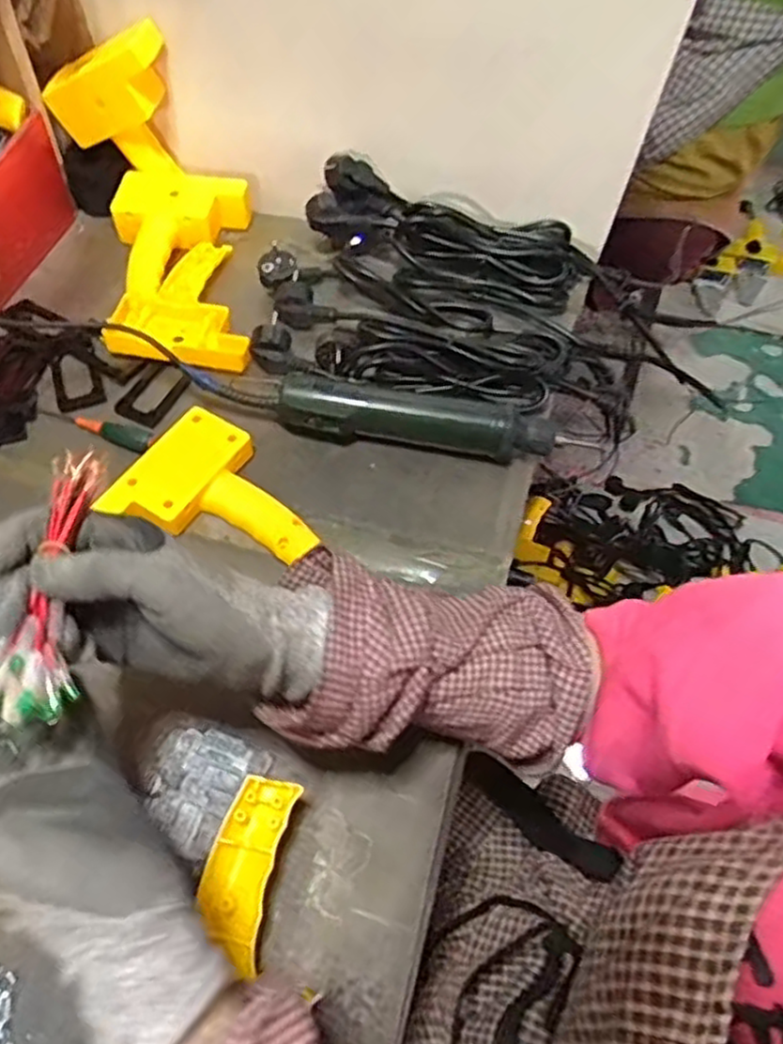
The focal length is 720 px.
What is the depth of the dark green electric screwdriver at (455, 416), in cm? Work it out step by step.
Edge pixels: (276, 398), (592, 448)
Physical span across the view: about 25.3 cm
Span in pixels = sqrt((592 - 276)^2 + (448 - 398)^2) = 320 px
Depth = focal length * physical span / span in pixels = 720 * 25.3 / 320 = 56.9 cm
